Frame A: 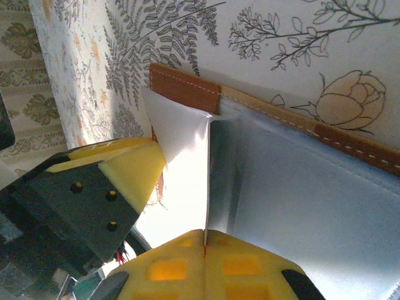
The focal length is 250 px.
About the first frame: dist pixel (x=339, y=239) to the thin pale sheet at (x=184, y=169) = 81 mm.
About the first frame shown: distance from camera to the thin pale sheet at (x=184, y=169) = 137 mm.
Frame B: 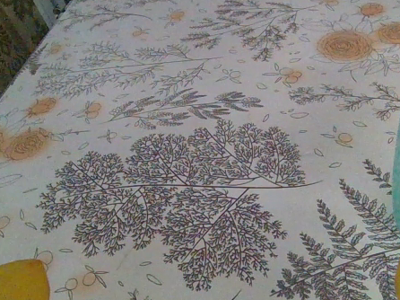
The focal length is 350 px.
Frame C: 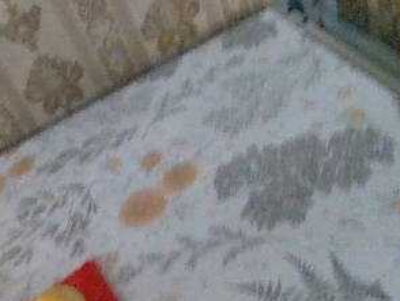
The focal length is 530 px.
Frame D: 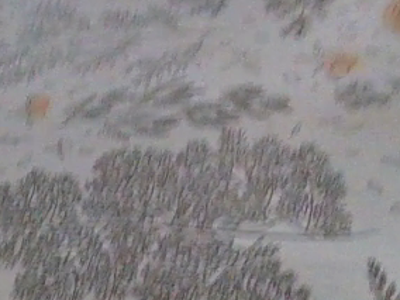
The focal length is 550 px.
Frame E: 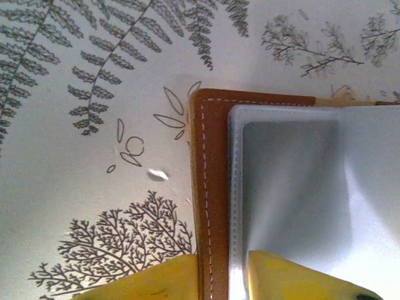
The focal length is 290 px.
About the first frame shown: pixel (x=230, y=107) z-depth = 102 mm.
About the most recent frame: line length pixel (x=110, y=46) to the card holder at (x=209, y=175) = 47 mm.
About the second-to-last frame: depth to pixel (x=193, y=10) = 305 mm.
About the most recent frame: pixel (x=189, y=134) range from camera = 99 mm.
